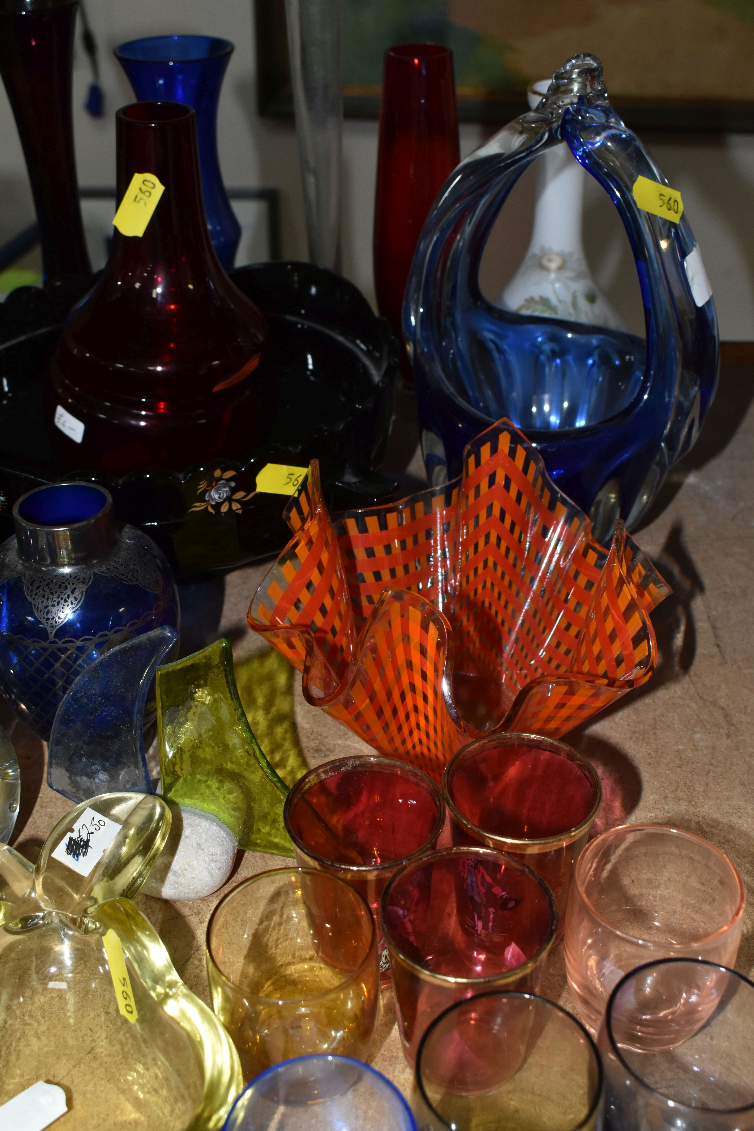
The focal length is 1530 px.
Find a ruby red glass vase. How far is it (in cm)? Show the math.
Location: (157, 326)
Edges: (147, 465), (174, 102)
Span in the image = sqrt((174 - 147)^2 + (465 - 102)^2) = 364 px
Physical span ≈ 19.2 cm
Depth = focal length * physical span / span in the image = 1530 * 19.2 / 364 = 80.7 cm
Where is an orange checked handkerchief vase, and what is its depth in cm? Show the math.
Location: (459, 607)
Edges: (249, 614), (669, 590)
Span in the image = sqrt((669 - 249)^2 + (614 - 590)^2) = 421 px
Physical span ≈ 20.6 cm
Depth = focal length * physical span / span in the image = 1530 * 20.6 / 421 = 74.9 cm
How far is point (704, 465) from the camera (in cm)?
98.5
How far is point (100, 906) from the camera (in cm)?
63.5
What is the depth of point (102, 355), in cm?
80.3
